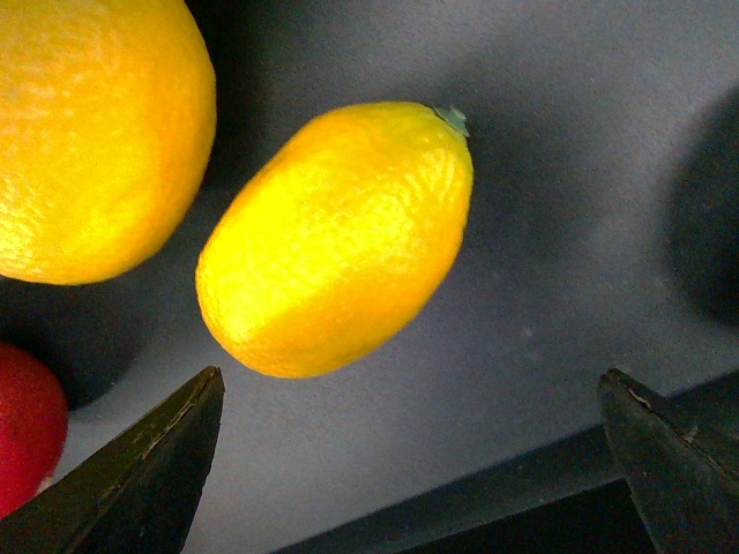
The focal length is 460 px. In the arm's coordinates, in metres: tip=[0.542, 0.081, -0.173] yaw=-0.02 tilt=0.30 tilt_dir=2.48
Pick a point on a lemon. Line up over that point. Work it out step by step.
Lemon: pixel (335, 245)
Going straight down, the gripper lands at: (432, 300)
Error right in the image ~ -0.015 m
Error up in the image ~ 0.032 m
Image right, in the arm's axes = (cos(yaw), sin(yaw)) = (cos(-0.02), sin(-0.02)) = (1.000, -0.020)
Image up, in the arm's axes = (-sin(yaw), cos(yaw)) = (0.020, 1.000)
Move = error right * image right + error up * image up = -0.015 * (1.000, -0.020) + 0.032 * (0.020, 1.000) = (-0.014, 0.032) m
New position = tip + move = (0.542, 0.081) + (-0.014, 0.032) = (0.528, 0.113) m
Distance to move = sqrt((-0.014)**2 + 0.032**2) = 0.035 m
Lined up before moving (within 0.02 m)? 0.035 >= 0.02, so no
